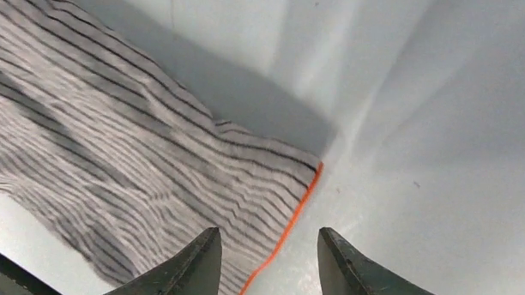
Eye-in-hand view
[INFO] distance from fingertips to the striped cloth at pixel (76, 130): 13.4 cm
